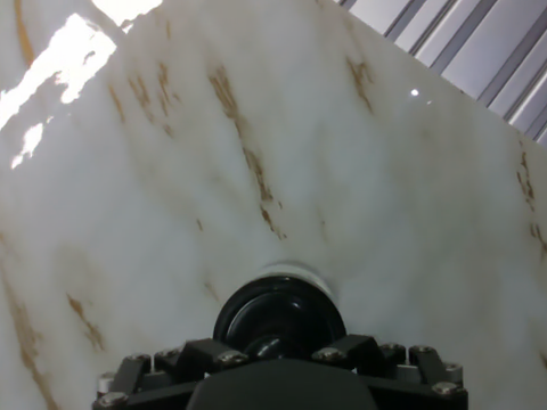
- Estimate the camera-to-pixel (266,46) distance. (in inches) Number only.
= 14.1
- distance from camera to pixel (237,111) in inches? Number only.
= 14.0
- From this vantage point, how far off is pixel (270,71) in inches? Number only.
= 14.0
